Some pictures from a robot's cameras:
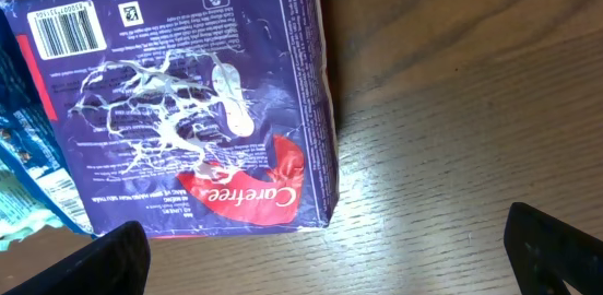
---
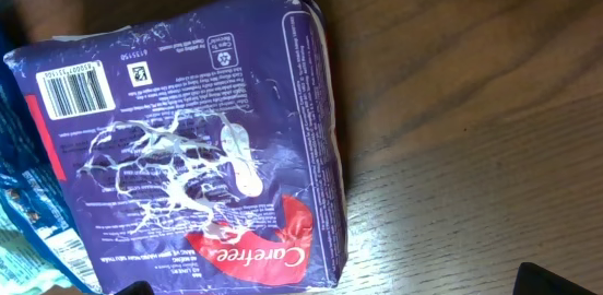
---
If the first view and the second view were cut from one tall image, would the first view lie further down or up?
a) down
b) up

a

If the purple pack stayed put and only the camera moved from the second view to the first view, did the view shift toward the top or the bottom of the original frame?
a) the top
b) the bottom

b

